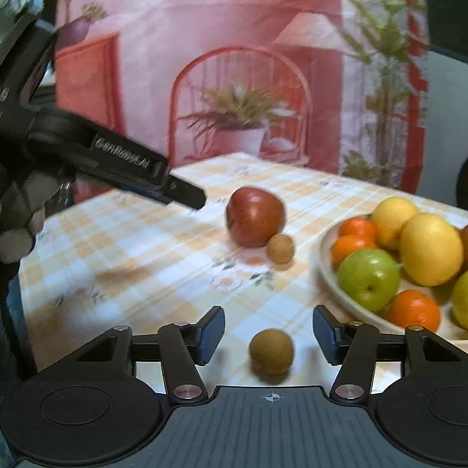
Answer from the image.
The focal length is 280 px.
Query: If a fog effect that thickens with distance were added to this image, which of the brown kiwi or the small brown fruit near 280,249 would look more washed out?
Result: the small brown fruit
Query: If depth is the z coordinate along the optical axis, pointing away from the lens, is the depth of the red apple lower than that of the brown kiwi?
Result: no
